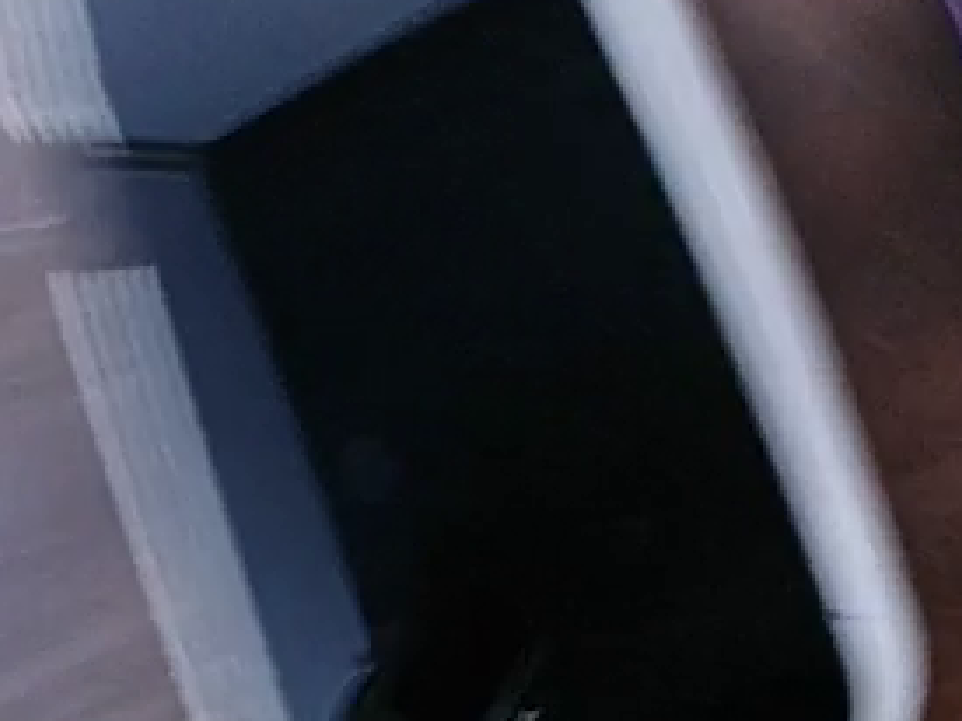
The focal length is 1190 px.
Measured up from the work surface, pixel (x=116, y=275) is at 0.0 in.
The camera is 4.6 in above the work surface.
